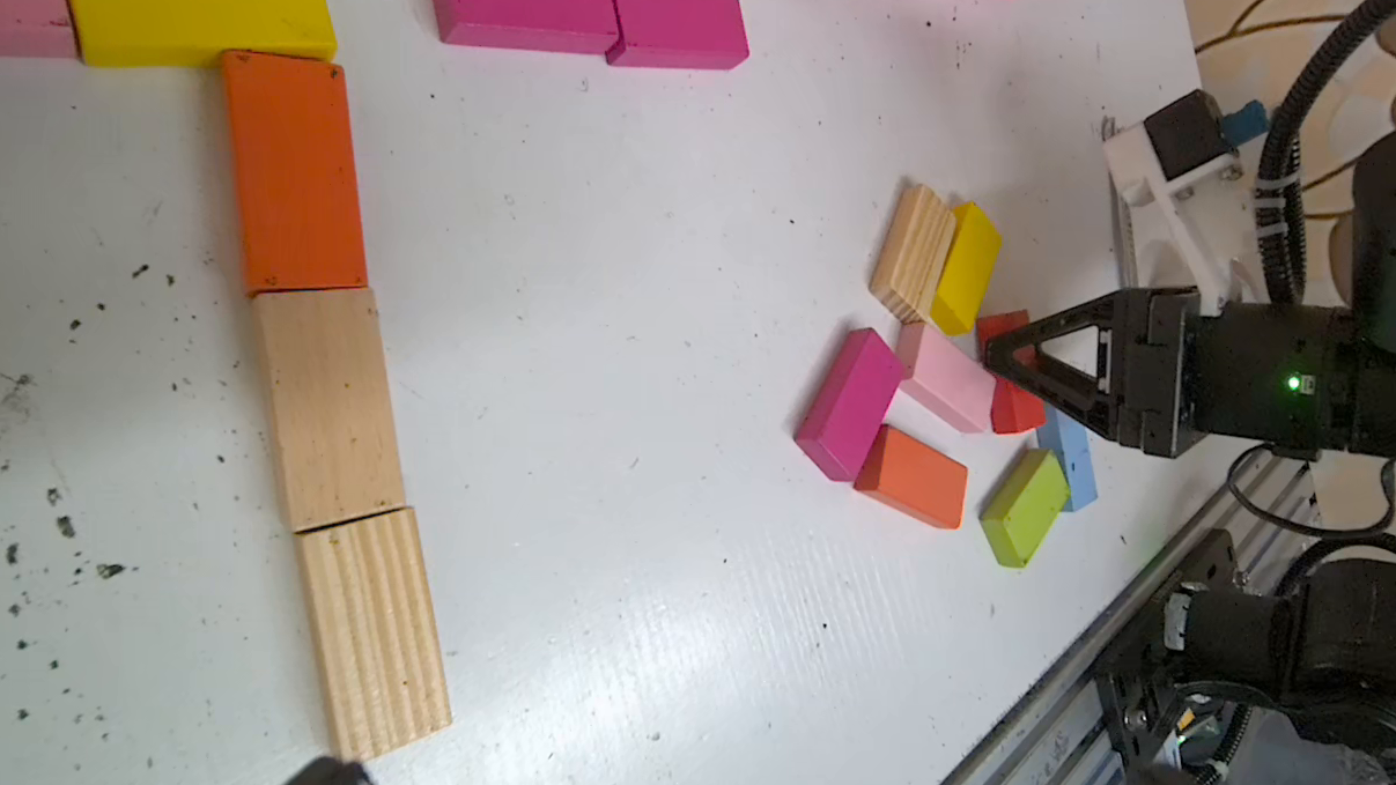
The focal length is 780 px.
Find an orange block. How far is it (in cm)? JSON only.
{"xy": [301, 231], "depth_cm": 20.9}
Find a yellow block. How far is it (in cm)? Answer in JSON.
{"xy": [177, 0], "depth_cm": 19.8}
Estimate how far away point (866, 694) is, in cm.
33.8
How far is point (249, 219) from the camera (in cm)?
20.2
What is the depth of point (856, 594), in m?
0.341
